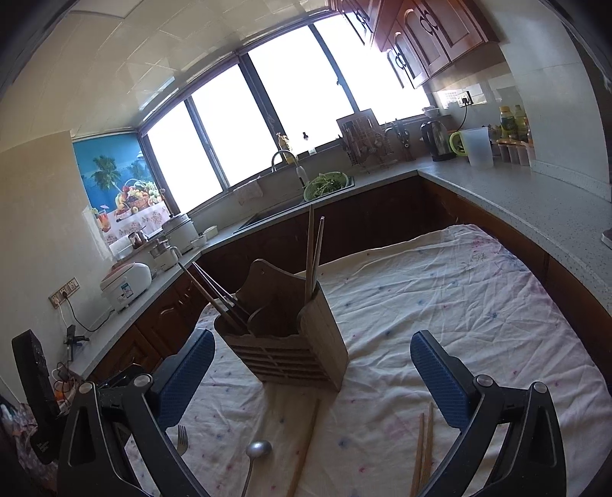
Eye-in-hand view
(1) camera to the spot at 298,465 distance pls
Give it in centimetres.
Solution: The camera sees the spot at 298,465 at a depth of 20.2 cm.
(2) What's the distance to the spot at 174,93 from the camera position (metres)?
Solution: The range from the camera to the spot at 174,93 is 1.570 m.
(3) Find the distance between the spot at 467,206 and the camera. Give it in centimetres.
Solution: From the viewpoint of this photo, the spot at 467,206 is 60.5 cm away.
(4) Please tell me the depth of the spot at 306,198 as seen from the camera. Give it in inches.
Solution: The depth of the spot at 306,198 is 57.4 in.
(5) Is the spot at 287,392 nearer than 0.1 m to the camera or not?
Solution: No.
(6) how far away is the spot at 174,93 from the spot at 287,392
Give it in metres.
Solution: A string stretched from the spot at 287,392 to the spot at 174,93 would measure 2.592 m.
